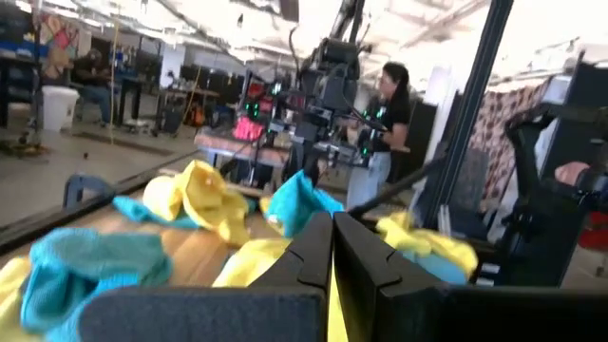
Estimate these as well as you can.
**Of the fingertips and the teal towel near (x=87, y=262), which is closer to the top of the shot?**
the fingertips

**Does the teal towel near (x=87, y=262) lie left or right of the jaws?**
left

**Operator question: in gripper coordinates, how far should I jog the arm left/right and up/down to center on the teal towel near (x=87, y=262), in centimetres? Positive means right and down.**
(-21.4, 11.9)

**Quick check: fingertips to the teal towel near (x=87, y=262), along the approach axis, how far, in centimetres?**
14.1

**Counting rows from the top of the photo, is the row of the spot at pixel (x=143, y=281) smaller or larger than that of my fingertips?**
larger

